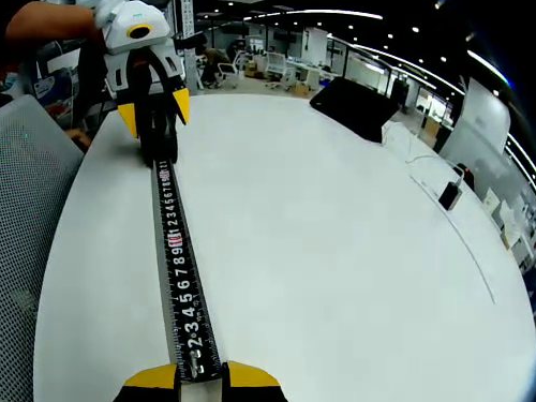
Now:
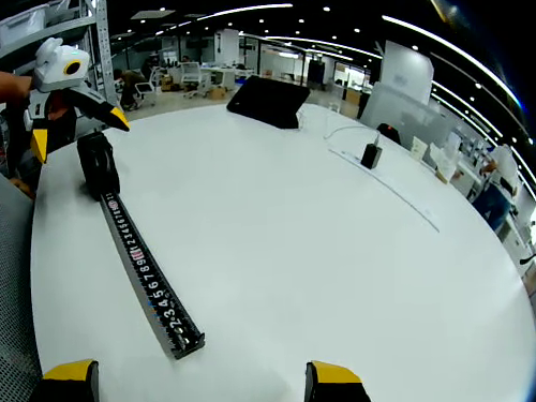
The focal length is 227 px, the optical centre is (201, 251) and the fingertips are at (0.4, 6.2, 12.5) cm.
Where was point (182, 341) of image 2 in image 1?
[196, 367]
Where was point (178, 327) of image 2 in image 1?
[196, 349]
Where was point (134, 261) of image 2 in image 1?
[169, 247]
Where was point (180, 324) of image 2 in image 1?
[200, 346]
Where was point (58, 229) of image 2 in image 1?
[100, 190]
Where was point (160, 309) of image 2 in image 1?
[182, 318]
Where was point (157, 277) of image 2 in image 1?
[190, 275]
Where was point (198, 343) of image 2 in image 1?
[214, 377]
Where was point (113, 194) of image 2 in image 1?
[167, 163]
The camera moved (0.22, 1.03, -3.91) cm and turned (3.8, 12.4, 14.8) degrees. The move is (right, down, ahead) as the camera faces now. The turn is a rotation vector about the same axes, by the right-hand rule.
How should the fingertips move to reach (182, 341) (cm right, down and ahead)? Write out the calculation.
Same point in image 1: (196, 367)
Lens distortion: large, but it mostly cancels out here
Without the rotation = (196, 367) rotated by (-3.8, -12.4, -14.8) degrees = (179, 392)
Shift in y = 392 − 341 = 51 px
Pixels from centre = 392 − 251 = 141 px
Depth = (focal length × move down − pixels from centre × move ahead) / shift = (227 × 1.03 − 141 × (-3.91)) / 51 = (233.81 − (-551.31)) / 51 = 785.12 / 51 = 15.4 cm
Right of the camera ≈ -1.4 cm
Down from the camera ≈ 6.5 cm
Offset = (right, down, depth) − fingertips = (-1.4, 6.5, 15.4) − (0.4, 6.2, 12.5) = (-1.8, 0.3, 2.9) cm
Would the fingertips close on that exact spot? no
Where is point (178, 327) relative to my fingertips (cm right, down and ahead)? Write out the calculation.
Same point in image 1: (196, 349)
Lens distortion: small
Without the rotation = (196, 349) rotated by (-3.8, -12.4, -14.8) degrees = (174, 374)
Shift in y = 374 − 327 = 47 px
Pixels from centre = 374 − 251 = 123 px
Depth = (focal length × move down − pixels from centre × move ahead) / shift = (227 × 1.03 − 123 × (-3.91)) / 47 = (233.81 − (-480.93)) / 47 = 714.74 / 47 = 15.2 cm
Right of the camera ≈ -1.6 cm
Down from the camera ≈ 5.4 cm
Offset = (right, down, depth) − fingertips = (-1.6, 5.4, 15.2) − (0.4, 6.2, 12.5) = (-2.0, -0.8, 2.7) cm
Would the fingertips close on that exact spot? no
